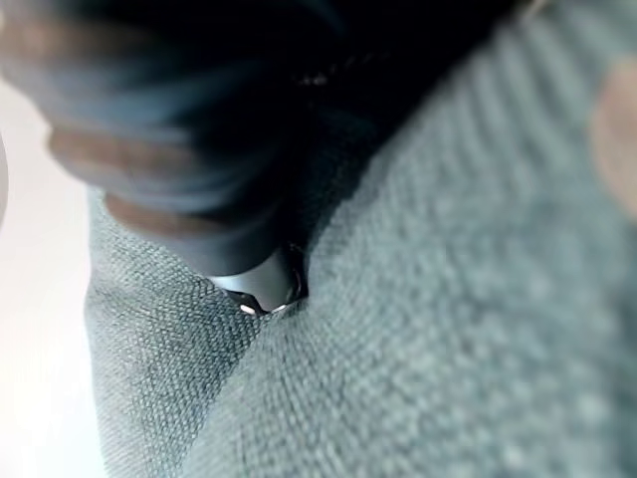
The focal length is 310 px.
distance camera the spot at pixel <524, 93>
0.051 m
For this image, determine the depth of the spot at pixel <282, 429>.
0.072 m
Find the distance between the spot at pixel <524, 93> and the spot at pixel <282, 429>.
0.080 m
